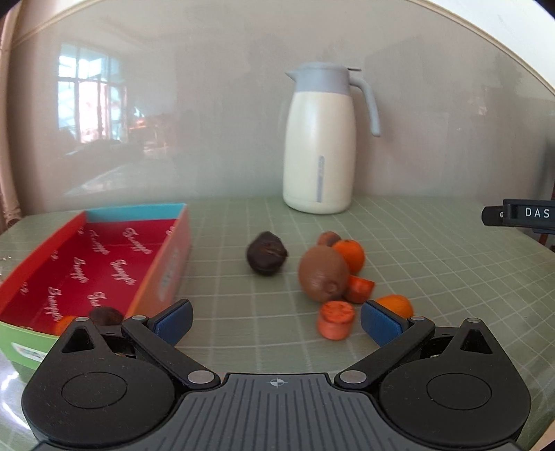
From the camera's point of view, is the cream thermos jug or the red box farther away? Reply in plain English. The farther one is the cream thermos jug.
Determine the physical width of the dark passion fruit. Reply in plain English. Around 1.7 inches, I'd say.
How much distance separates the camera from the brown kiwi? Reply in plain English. 8.7 inches or so.
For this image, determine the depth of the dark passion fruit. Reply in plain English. Roughly 10.9 inches from the viewpoint.
